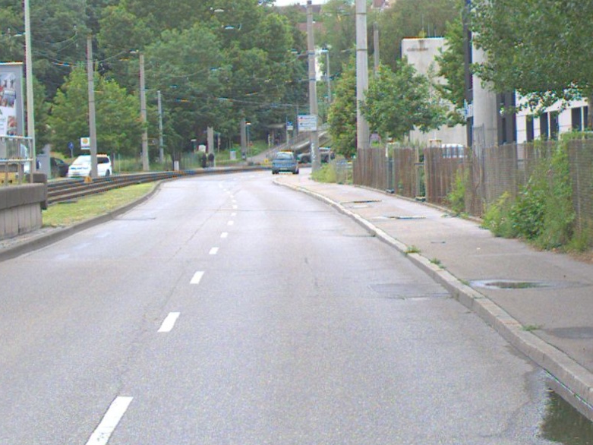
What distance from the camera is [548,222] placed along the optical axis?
4208 centimetres

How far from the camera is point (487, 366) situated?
20193 millimetres

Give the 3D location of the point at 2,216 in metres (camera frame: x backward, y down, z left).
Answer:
(-40.52, -0.09, 4.57)

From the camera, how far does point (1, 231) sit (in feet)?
134

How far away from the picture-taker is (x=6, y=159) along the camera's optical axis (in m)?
43.0

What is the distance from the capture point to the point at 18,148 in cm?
4476

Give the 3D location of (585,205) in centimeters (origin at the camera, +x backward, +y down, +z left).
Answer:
(-3859, -25, -428)

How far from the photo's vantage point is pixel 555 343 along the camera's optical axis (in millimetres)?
21033

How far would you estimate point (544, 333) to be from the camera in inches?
878

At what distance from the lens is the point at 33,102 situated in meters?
52.0

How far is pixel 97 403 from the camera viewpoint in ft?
55.7
